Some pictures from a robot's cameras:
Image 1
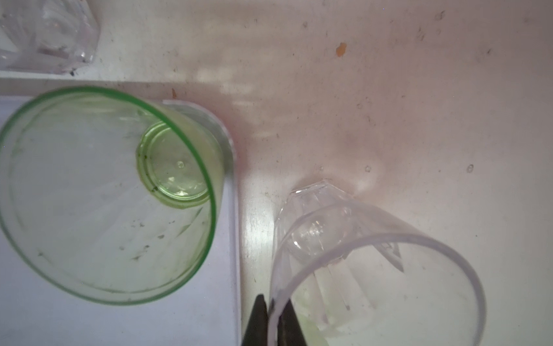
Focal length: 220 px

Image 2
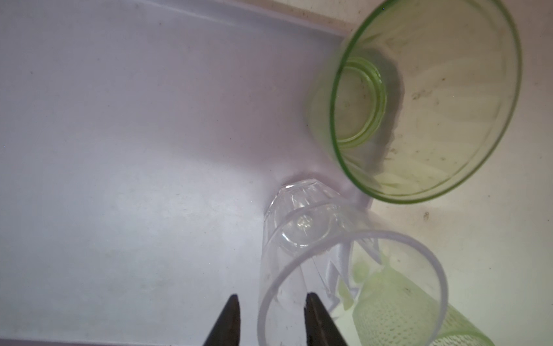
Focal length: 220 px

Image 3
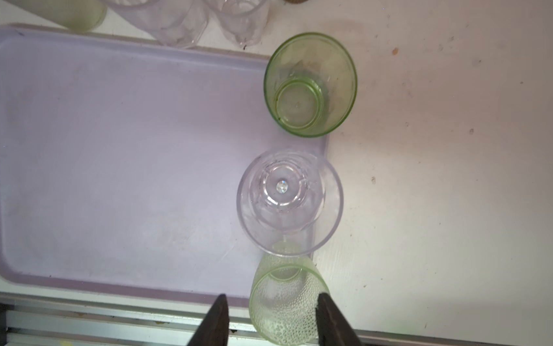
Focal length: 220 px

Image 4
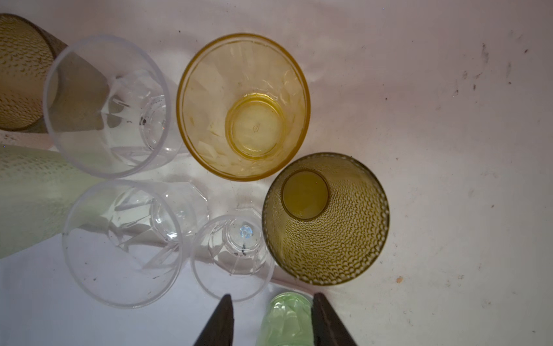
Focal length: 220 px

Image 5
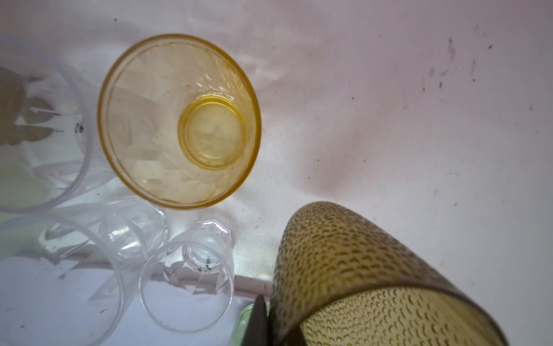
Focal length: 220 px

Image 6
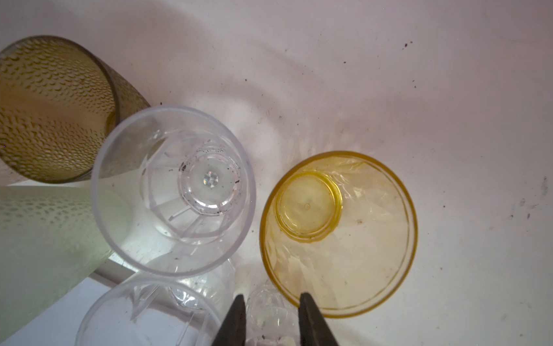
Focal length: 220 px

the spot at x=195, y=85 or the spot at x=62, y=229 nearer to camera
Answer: The spot at x=62, y=229, by the look of it.
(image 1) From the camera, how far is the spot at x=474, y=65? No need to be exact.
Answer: 6 inches from the camera.
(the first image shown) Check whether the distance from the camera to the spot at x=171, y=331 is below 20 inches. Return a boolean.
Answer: True
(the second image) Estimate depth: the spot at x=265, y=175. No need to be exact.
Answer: 6 inches or so.
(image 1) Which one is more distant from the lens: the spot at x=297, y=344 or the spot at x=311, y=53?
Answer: That would be the spot at x=311, y=53.
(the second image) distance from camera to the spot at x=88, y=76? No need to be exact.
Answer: The camera is 5 inches from the spot at x=88, y=76.
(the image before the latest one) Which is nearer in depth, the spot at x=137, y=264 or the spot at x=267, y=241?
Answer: The spot at x=137, y=264 is the nearer one.
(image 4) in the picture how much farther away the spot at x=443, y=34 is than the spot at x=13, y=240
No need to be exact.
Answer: The gap is 4 inches.
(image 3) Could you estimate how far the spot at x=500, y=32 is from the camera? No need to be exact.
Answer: The spot at x=500, y=32 sits about 10 inches away.
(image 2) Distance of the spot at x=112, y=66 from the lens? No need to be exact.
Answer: I'd estimate 5 inches.
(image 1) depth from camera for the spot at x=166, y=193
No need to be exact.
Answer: 6 inches.
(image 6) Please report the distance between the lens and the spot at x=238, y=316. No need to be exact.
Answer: 3 inches, roughly.
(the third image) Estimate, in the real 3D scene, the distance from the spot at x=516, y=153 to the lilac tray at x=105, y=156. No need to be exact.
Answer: approx 19 inches
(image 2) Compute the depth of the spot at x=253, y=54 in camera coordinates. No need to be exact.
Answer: Around 6 inches.
